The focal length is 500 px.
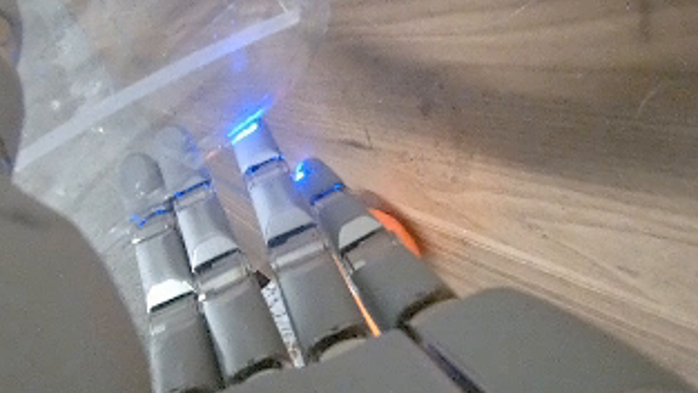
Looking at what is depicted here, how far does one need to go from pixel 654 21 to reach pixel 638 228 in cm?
7.1

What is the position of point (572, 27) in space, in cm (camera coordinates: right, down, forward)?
(6.0, -4.3, 16.3)

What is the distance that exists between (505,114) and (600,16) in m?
0.051

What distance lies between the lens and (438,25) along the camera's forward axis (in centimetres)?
19.9

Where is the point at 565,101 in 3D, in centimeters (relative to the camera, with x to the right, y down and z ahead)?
(6.6, -2.6, 18.1)

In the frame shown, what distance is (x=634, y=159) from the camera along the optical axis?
0.176 metres

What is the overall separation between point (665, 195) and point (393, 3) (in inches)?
4.30

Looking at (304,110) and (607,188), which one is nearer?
(607,188)

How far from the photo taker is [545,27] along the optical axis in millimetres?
169

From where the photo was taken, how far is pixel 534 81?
0.604 feet

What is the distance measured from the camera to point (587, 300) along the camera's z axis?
9.36 inches

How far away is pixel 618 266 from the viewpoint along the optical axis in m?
0.211

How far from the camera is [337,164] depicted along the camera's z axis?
339 millimetres

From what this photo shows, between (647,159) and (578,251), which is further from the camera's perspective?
(578,251)

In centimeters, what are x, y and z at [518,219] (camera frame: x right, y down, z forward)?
(7.0, 1.1, 23.6)

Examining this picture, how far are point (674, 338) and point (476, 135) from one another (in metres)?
0.101

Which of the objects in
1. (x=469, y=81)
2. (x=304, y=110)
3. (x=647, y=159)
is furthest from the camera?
(x=304, y=110)

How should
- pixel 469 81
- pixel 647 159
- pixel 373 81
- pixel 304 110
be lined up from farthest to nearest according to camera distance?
pixel 304 110 > pixel 373 81 > pixel 469 81 > pixel 647 159

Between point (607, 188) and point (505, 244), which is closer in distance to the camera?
point (607, 188)

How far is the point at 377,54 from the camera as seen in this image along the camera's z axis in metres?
0.235

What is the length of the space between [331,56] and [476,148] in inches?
3.37

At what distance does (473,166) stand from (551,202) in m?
0.035

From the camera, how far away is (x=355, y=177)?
13.11 inches
